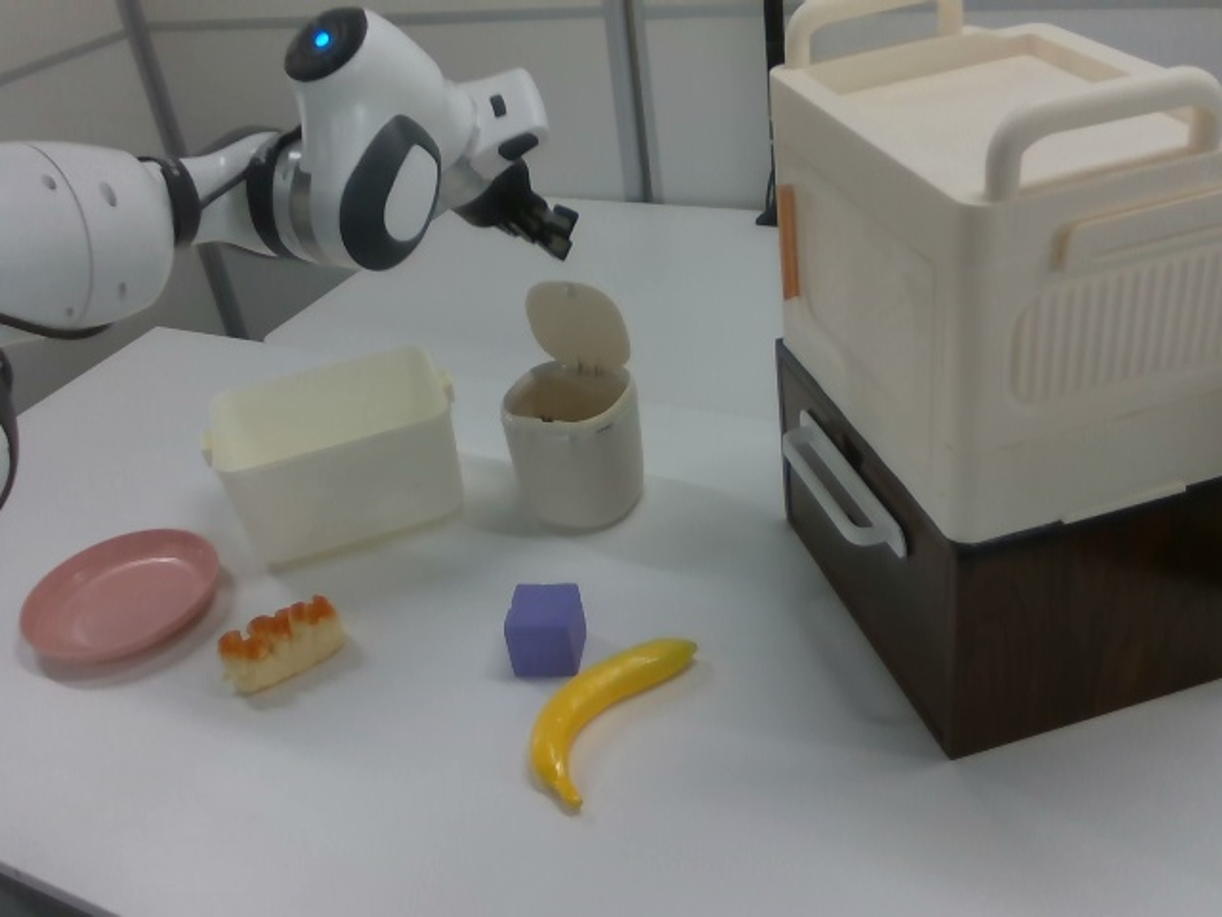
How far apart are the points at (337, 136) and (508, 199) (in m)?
0.198
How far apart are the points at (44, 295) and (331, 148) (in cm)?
25.9
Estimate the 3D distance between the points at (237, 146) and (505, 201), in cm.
22.1
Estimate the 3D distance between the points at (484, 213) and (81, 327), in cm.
39.6
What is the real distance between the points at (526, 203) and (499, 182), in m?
0.043
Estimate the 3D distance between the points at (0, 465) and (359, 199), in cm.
34.1
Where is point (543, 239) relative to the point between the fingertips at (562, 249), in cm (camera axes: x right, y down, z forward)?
-1.5, 0.1, -5.5
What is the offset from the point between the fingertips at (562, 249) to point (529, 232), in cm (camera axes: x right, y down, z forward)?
-2.6, -0.1, -7.8
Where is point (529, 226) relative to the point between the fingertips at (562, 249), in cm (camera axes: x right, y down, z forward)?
-2.6, -0.5, -8.4
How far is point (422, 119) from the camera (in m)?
0.861
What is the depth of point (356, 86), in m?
0.810
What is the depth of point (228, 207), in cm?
86.6
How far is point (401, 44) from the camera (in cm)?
83.5
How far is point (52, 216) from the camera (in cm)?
61.7
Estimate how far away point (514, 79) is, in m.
0.932
